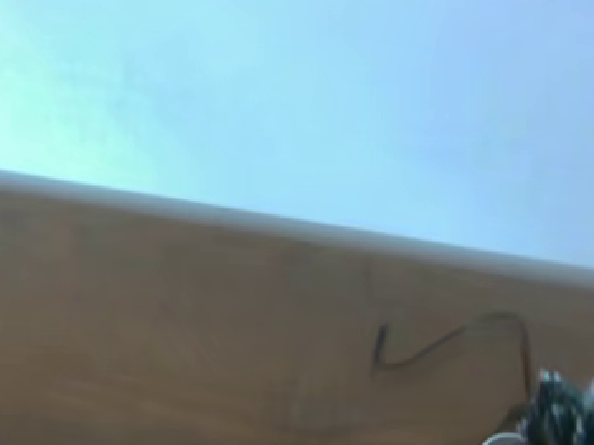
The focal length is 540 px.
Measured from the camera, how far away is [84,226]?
0.624 meters

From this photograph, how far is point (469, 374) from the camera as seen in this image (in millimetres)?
514

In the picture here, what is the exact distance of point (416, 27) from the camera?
595 mm

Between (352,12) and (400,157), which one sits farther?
(400,157)

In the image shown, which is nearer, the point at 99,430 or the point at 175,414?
the point at 99,430

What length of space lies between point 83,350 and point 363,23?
1.441 ft

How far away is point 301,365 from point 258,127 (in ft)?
0.980

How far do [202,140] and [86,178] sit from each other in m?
0.167

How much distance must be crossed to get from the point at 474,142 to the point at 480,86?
0.065 metres

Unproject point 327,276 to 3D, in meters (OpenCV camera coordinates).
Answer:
(0.033, 0.062, 0.618)

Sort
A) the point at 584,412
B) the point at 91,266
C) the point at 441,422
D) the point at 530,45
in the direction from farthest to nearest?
the point at 530,45, the point at 91,266, the point at 441,422, the point at 584,412

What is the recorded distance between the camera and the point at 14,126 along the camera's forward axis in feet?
2.149

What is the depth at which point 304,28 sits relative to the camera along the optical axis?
597 mm

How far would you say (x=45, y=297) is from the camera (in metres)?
0.505

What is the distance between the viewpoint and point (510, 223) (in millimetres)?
701

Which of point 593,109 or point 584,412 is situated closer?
point 584,412

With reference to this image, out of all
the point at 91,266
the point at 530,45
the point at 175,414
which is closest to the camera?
the point at 175,414

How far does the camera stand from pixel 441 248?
0.718 m

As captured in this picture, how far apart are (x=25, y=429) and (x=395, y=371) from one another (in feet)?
1.046

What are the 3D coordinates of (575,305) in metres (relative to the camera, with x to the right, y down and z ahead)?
(0.321, 0.098, 0.647)

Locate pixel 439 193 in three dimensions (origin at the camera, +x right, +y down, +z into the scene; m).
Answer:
(0.175, -0.035, 0.685)

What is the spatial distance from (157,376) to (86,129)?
35.7cm

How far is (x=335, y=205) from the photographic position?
27.42 inches
